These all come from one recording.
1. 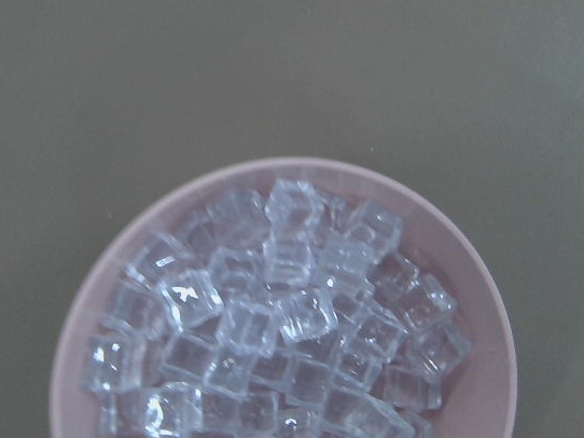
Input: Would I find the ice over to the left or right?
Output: left
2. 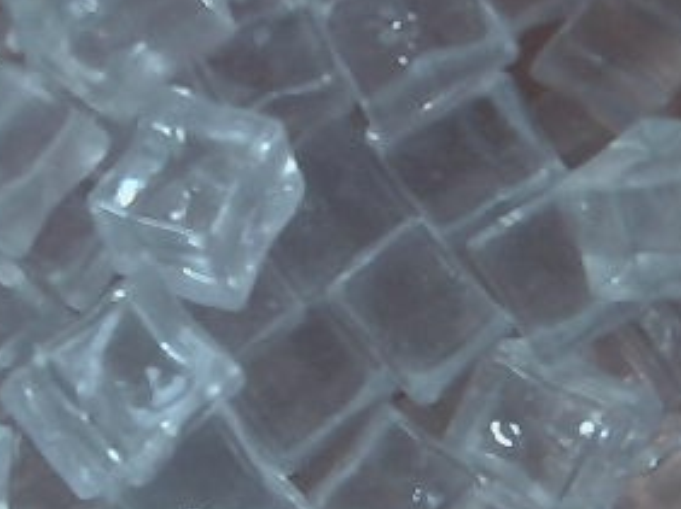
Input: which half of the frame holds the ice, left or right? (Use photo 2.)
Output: left
